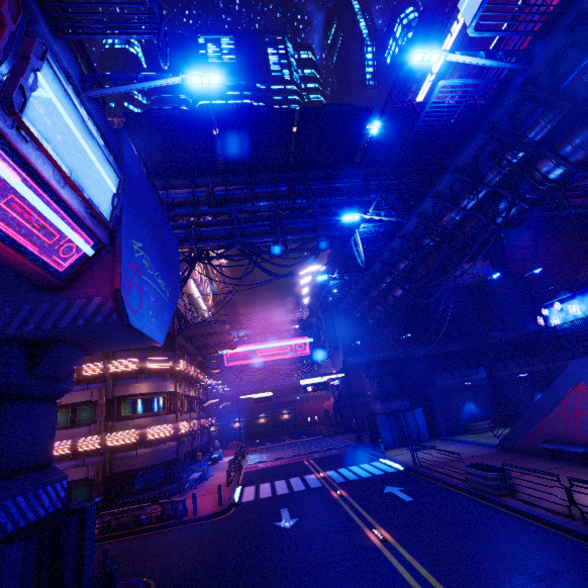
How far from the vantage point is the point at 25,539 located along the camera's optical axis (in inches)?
313

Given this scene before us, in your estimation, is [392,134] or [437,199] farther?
[392,134]

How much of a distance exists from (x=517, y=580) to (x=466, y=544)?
2.24 m

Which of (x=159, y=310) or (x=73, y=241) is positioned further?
(x=159, y=310)

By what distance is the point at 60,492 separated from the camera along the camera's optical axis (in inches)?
381

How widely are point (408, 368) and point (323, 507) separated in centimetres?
1866

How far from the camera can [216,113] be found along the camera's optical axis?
15722mm

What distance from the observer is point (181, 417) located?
25.1m

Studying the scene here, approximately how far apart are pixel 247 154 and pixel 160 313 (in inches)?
467

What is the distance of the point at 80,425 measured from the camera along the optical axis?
71.1 feet

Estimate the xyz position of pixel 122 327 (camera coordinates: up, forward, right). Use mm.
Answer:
(-952, 9171, -4847)

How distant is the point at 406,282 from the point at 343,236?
4.90 m

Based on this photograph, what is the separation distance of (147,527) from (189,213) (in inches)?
659

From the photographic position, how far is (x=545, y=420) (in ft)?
56.4

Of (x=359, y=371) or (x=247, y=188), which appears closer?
(x=247, y=188)

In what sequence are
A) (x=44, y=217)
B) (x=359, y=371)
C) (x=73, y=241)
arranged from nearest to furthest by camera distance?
(x=44, y=217) → (x=73, y=241) → (x=359, y=371)

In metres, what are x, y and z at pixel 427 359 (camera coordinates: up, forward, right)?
(-6.41, 31.83, 13.22)

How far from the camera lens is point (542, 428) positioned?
1744 cm

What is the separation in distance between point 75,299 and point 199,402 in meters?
32.6

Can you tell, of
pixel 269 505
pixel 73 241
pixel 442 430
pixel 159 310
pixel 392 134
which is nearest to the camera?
pixel 73 241

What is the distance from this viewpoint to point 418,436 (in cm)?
2728

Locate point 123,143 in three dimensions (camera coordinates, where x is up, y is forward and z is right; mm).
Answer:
(4622, 9975, -5233)

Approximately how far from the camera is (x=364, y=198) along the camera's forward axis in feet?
67.8
